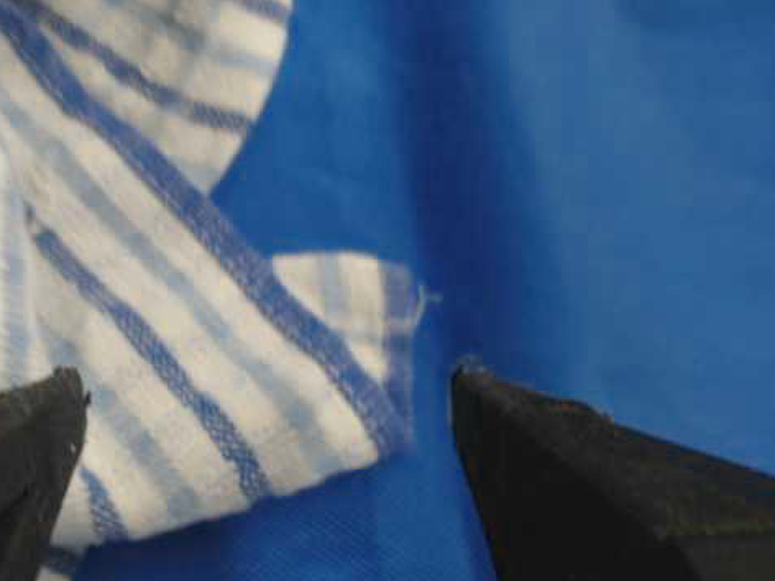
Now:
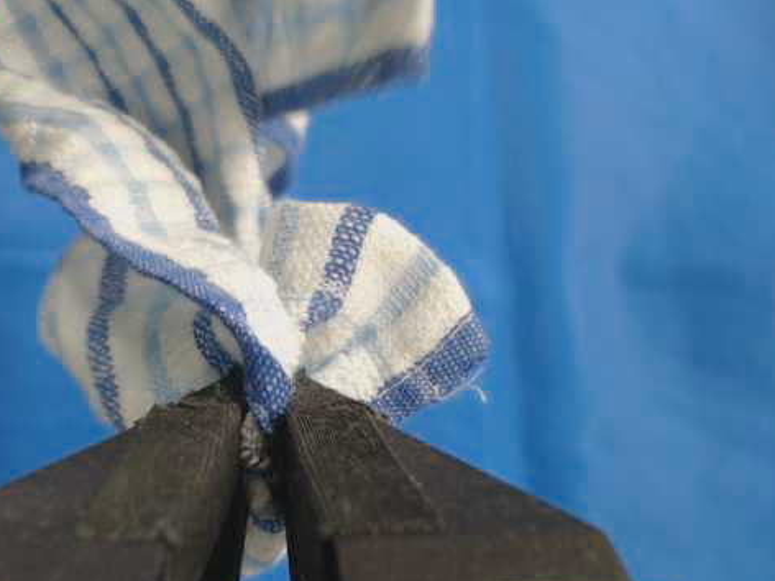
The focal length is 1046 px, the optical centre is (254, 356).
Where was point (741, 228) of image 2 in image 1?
out of view
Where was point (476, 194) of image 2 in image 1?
out of view
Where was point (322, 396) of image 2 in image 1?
moved
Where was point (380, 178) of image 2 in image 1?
out of view
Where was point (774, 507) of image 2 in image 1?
out of view
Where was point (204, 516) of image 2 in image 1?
on the gripper
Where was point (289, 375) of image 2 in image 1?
moved
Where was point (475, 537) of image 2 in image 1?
on the gripper
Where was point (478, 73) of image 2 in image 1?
out of view
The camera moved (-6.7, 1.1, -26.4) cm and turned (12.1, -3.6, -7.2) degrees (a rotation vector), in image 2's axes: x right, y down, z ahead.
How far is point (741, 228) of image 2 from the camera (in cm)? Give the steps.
Same point in image 1: out of view, so can't triangulate
Depth by eye ~ 53.4 cm
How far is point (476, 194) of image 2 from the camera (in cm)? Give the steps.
Same point in image 1: out of view, so can't triangulate
Depth by eye ~ 54.6 cm
